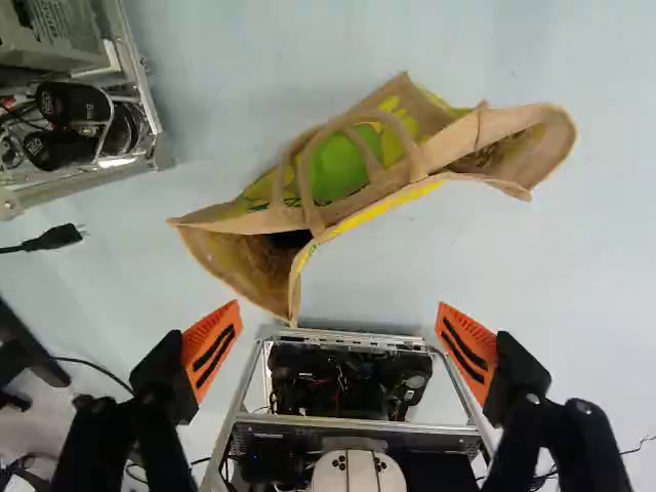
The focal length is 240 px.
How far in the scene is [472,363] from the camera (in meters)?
0.133

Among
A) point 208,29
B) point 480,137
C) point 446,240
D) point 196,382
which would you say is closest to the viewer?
point 196,382

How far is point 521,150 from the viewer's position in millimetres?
304

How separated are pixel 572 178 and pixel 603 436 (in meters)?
0.698

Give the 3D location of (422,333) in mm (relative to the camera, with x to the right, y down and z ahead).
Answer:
(279, 257, 803)

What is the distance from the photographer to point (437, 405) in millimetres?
959

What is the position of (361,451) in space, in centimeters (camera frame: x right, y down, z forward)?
(4.4, 36.5, 45.1)

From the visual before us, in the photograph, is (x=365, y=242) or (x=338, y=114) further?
(x=365, y=242)

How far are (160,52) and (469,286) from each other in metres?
0.902

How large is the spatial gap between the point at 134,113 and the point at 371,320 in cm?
74.0

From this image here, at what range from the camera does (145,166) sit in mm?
424

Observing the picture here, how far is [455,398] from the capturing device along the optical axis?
0.942 metres

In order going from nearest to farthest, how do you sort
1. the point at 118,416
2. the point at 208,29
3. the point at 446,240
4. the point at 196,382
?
the point at 118,416 → the point at 196,382 → the point at 208,29 → the point at 446,240

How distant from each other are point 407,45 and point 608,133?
0.480 metres

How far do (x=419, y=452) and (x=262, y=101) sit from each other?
794mm

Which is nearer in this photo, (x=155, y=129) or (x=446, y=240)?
(x=155, y=129)

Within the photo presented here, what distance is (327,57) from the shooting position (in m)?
0.458

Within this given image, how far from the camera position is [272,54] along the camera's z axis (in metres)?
0.455

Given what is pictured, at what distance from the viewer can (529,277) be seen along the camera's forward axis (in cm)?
69.8

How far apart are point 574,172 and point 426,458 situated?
71.3cm

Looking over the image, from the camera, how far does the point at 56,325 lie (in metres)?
0.786

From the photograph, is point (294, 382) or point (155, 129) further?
point (294, 382)

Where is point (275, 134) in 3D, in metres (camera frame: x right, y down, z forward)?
(-0.132, -0.255, 0.520)
